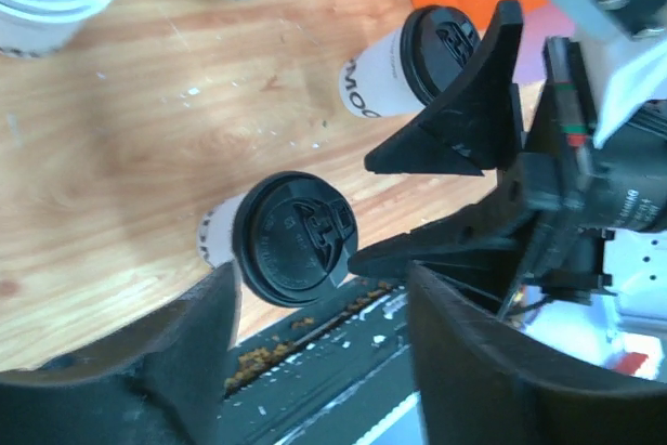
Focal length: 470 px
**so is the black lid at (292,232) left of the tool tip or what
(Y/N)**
Y.

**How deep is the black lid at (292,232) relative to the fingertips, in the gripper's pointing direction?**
0.10 m.

